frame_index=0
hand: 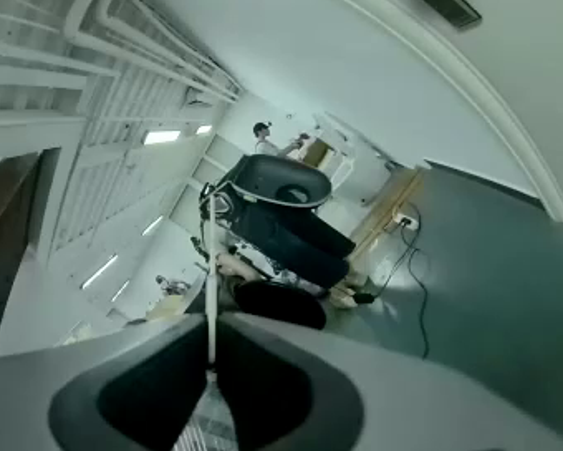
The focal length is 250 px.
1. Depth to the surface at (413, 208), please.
Around 1.62 meters.
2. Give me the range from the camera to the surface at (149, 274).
Around 5.77 meters.
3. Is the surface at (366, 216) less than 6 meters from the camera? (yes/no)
Yes.
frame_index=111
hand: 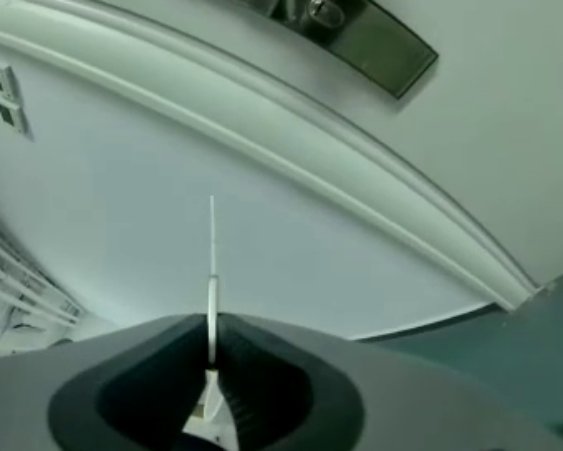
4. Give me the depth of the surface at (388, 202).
Around 0.41 meters.
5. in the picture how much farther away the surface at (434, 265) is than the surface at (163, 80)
Around 0.29 meters.
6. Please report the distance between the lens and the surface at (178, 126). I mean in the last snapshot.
Around 0.35 meters.
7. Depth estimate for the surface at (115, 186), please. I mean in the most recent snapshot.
Around 0.50 meters.
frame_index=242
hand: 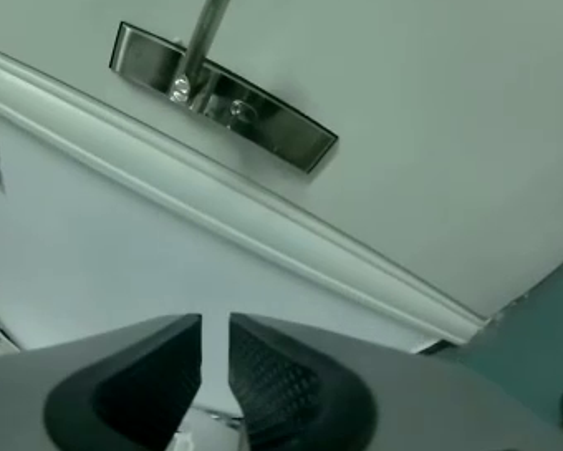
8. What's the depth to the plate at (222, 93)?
Around 0.28 meters.
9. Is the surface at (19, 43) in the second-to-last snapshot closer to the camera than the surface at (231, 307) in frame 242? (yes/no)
Yes.
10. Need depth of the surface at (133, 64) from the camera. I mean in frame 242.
Around 0.24 meters.
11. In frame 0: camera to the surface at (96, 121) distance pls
Around 1.64 meters.
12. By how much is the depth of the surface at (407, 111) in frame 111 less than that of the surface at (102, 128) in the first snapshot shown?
1.74 meters.
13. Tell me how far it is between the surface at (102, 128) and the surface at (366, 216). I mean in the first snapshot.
Around 2.84 meters.
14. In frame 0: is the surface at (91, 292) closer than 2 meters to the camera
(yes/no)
No.
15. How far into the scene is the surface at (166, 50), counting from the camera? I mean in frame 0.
Around 1.73 meters.
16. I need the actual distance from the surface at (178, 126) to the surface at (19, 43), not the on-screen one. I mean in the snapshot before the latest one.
Around 0.31 meters.
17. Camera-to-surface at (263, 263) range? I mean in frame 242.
Around 0.50 meters.
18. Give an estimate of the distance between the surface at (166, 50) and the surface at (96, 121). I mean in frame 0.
Around 0.91 meters.
